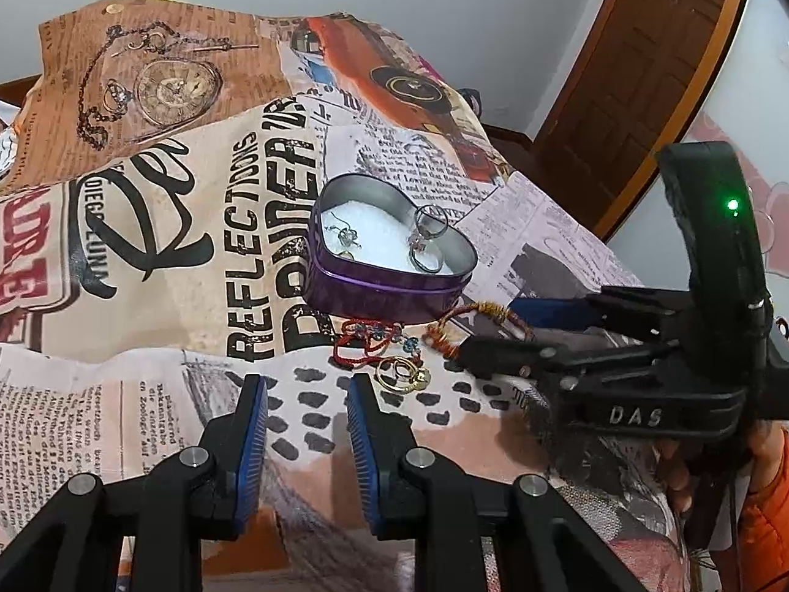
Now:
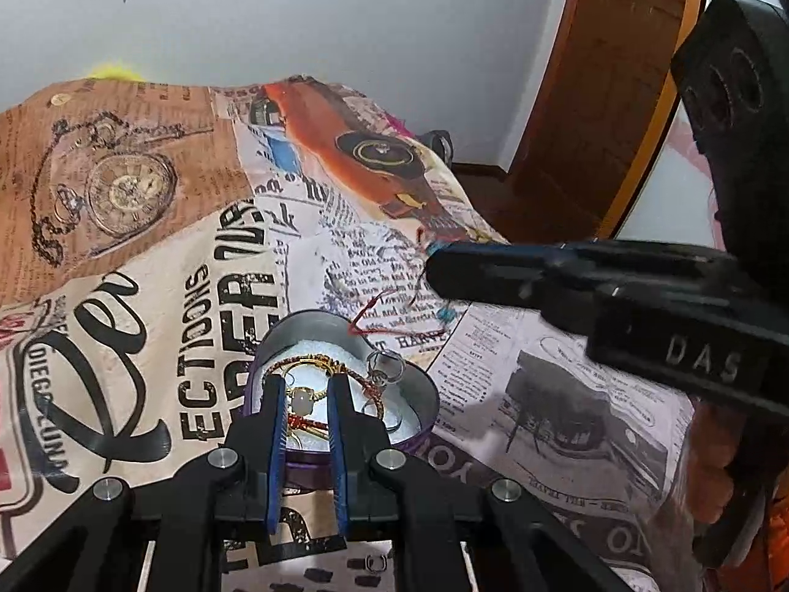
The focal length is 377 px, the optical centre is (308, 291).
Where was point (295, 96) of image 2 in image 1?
[335, 30]
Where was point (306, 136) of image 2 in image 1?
[343, 66]
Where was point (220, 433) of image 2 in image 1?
[258, 251]
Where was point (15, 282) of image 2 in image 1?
[56, 164]
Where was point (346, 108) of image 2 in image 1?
[383, 46]
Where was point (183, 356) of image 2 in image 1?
[231, 190]
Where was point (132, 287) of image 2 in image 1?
[183, 149]
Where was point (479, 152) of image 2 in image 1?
[507, 119]
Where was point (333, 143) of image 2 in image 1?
[368, 75]
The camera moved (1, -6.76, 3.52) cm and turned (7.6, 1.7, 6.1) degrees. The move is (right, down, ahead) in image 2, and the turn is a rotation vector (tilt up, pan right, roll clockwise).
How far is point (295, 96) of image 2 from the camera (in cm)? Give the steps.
Match in image 1: (335, 30)
Lens distortion: too large to triangulate
Estimated depth ≈ 67.9 cm
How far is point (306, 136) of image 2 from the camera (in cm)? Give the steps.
Match in image 1: (343, 66)
Lens distortion: too large to triangulate
Estimated depth ≈ 63.1 cm
